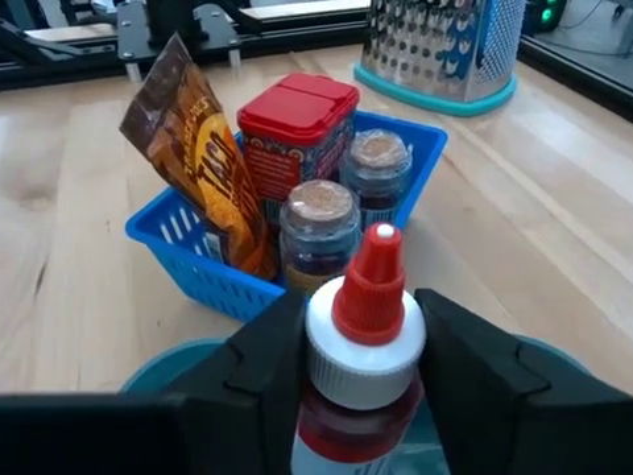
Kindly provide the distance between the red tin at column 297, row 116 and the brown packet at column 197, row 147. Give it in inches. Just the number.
2
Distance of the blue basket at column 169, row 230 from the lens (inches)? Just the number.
8
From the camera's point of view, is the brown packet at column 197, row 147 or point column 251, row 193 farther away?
point column 251, row 193
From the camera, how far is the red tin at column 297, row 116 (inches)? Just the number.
8
